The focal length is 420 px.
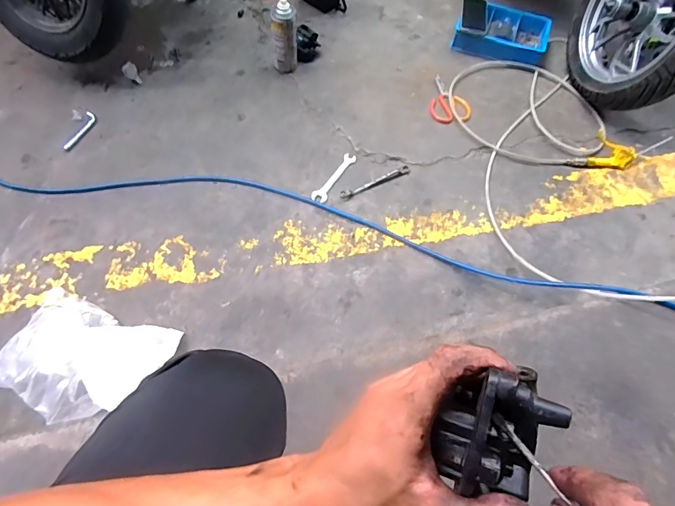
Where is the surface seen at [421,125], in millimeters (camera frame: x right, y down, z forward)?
(210, -321, 1067)

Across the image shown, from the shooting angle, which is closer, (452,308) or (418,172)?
(452,308)

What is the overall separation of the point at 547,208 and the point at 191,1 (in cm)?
110.2

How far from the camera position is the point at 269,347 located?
83.9cm

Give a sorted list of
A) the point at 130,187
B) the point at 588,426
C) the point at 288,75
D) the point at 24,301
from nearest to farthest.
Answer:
the point at 588,426
the point at 24,301
the point at 130,187
the point at 288,75

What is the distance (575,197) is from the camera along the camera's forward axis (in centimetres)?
100.9

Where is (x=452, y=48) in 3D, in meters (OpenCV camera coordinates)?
(0.321, -0.572, 1.187)

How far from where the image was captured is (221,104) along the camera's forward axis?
106.7 cm

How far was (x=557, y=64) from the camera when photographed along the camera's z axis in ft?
3.892

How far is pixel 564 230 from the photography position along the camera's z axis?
970 millimetres

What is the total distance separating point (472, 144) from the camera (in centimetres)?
104.7

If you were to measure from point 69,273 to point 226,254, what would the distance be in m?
0.313

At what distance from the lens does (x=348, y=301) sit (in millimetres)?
879

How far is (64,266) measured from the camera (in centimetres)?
86.9

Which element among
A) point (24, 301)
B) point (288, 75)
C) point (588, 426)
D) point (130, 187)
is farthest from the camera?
point (288, 75)

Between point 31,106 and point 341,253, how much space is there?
82.7cm

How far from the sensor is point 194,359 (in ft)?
1.268

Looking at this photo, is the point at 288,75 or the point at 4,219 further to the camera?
the point at 288,75

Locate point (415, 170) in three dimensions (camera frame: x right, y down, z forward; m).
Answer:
(0.187, -0.199, 1.019)

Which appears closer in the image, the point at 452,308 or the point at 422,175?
the point at 452,308

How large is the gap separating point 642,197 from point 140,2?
55.51 inches

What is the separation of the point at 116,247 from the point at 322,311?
0.455 m

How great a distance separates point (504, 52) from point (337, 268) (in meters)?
0.777
